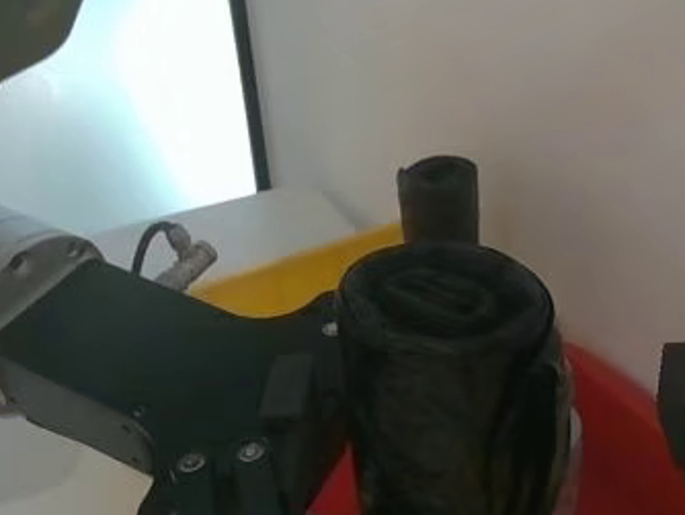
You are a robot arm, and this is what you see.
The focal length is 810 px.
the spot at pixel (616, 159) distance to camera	40 centimeters
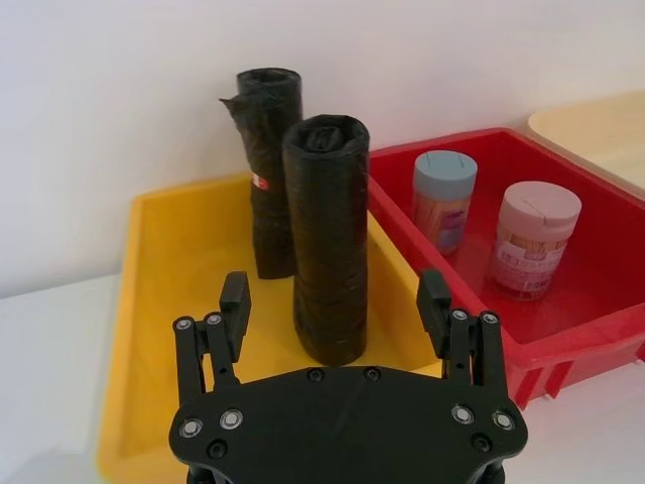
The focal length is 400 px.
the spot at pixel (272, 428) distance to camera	10 centimeters
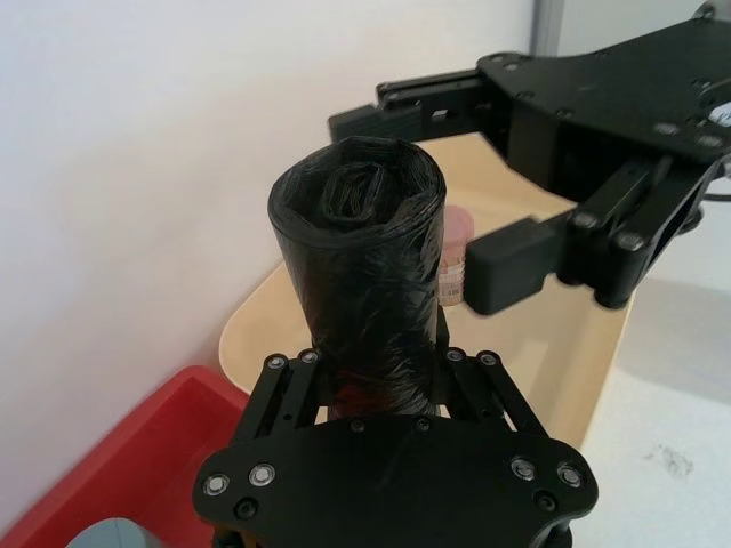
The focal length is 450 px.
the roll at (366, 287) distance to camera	11 centimeters
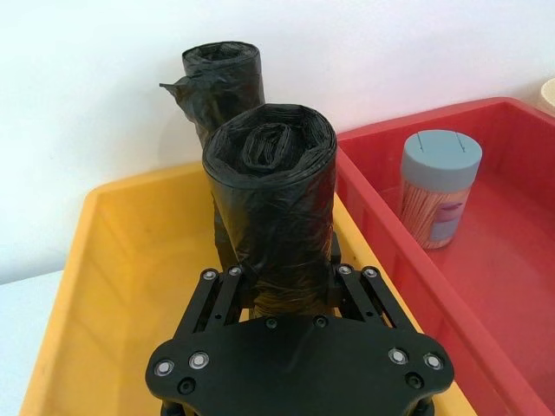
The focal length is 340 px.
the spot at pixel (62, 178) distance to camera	26 centimeters
